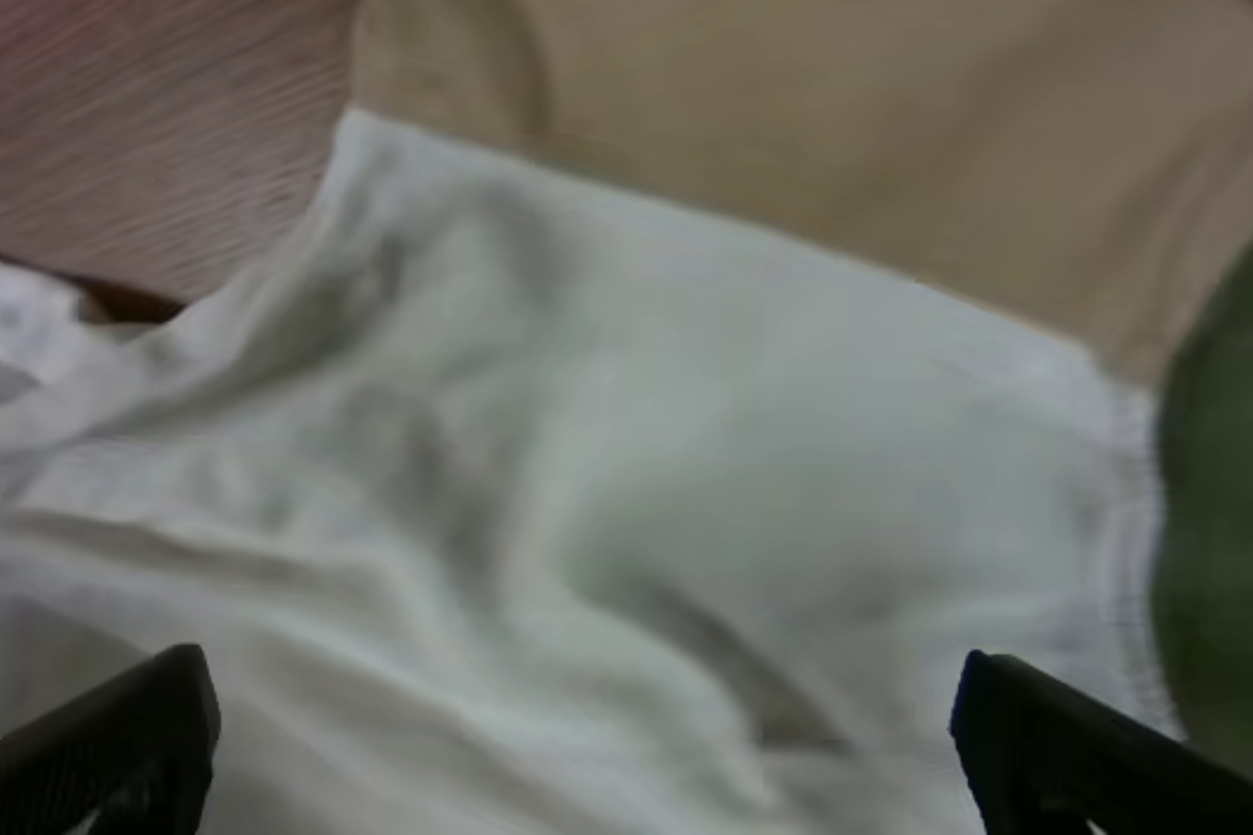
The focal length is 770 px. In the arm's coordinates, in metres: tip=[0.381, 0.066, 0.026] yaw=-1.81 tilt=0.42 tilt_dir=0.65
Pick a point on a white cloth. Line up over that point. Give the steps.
White cloth: at (588, 488)
Where the gripper would land: (677, 574)
Gap right in the image ≈ -0.016 m
Gap up in the image ≈ 0.014 m
Image right, in the arm's axes = (cos(yaw), sin(yaw)) = (cos(-1.81), sin(-1.81)) = (-0.237, -0.972)
Image up, in the arm's axes = (-sin(yaw), cos(yaw)) = (0.972, -0.237)
Move = gap right × image right + gap up × image up = -0.016 × (-0.237, -0.972) + 0.014 × (0.972, -0.237) = (0.017, 0.012) m
Goal = tip + move = (0.381, 0.066) + (0.017, 0.012) = (0.398, 0.078) m
Length of the move = √(0.017² + 0.012²) = 0.021 m
Lined up to begin with (within 0.02 m)? 0.021 ≥ 0.02, so no
